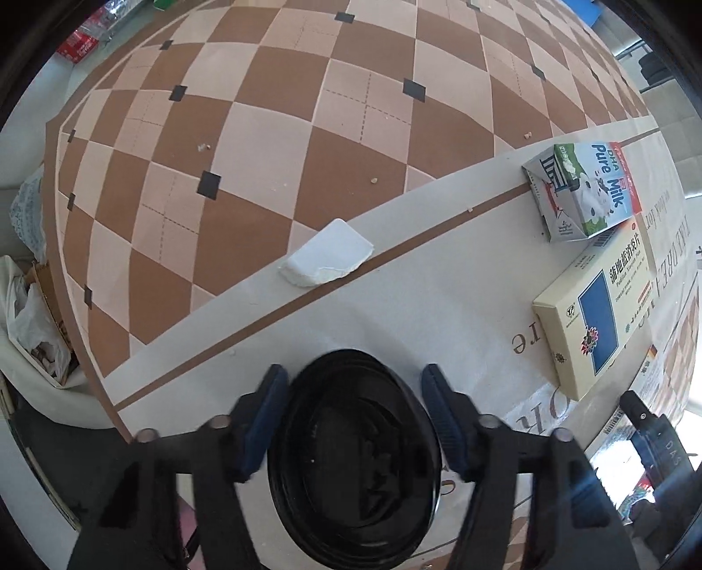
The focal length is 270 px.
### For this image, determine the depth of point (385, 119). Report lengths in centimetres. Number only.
13.8

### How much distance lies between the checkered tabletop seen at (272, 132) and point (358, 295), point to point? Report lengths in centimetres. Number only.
11.1

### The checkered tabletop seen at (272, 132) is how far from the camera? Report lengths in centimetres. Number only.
13.4

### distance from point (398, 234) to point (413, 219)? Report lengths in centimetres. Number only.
1.3

